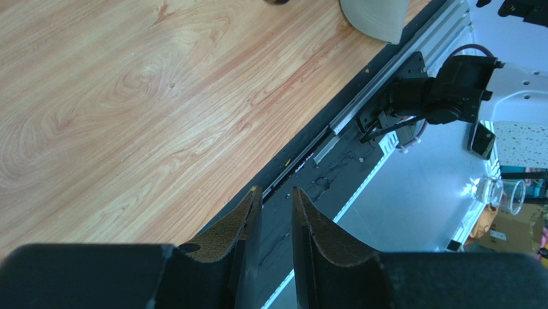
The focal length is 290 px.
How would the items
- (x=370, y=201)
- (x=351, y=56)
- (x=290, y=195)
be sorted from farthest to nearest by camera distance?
(x=370, y=201)
(x=351, y=56)
(x=290, y=195)

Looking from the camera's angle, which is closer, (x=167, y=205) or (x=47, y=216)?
(x=47, y=216)

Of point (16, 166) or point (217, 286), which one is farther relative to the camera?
point (16, 166)

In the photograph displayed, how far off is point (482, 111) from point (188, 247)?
428mm

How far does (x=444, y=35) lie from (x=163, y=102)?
563 millimetres

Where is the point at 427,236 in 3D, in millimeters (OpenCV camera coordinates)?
(359, 192, 653)

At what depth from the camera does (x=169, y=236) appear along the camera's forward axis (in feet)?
1.04

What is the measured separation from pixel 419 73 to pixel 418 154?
0.531 feet

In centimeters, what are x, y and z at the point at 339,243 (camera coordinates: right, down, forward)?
(1.8, 2.4, 7.7)

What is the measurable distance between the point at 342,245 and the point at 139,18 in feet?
0.93

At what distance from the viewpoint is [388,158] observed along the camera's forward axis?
0.52 meters

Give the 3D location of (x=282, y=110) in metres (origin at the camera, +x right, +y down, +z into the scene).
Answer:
(0.011, -0.058, 0.375)

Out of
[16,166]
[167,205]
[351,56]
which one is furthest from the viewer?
[351,56]

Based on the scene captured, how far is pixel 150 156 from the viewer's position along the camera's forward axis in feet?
0.96

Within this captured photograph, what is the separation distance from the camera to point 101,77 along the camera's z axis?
0.847ft

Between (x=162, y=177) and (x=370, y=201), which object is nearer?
(x=162, y=177)

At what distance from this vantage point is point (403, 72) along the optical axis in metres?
0.49

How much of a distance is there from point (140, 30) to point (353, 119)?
1.043 feet

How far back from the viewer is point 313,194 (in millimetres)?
424

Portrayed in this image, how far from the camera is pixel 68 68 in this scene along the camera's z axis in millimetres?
244

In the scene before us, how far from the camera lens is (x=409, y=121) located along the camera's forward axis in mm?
443

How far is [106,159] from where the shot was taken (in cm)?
27.1

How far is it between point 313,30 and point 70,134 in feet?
1.00
